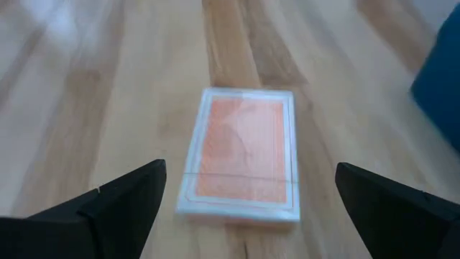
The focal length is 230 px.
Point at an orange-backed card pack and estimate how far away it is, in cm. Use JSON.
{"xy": [238, 186], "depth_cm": 13.7}
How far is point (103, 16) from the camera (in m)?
0.294
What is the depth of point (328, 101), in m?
0.195
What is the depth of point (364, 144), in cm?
17.0
